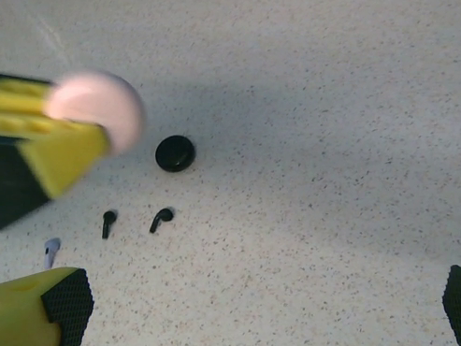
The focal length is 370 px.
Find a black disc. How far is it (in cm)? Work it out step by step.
Location: (176, 152)
Edge pixels: (155, 153), (194, 153)
Size in pixels = 194 - 155 = 39 px
True size ≈ 4.9 cm
Distance from the camera = focal length × true size / size in pixels = 370 × 4.9 / 39 = 46.5 cm
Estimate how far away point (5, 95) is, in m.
0.188
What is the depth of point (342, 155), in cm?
42.6
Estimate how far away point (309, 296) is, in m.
0.352
